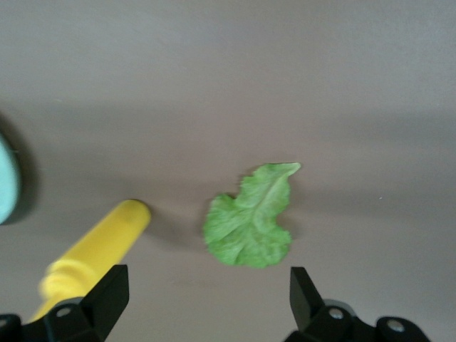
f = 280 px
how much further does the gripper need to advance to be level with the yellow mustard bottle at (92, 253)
10.5 cm.
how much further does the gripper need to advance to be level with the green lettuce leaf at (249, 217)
18.0 cm.
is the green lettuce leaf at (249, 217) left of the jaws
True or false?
False.
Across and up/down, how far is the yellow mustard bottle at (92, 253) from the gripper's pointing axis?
Left: 12.3 cm; down: 3.3 cm.
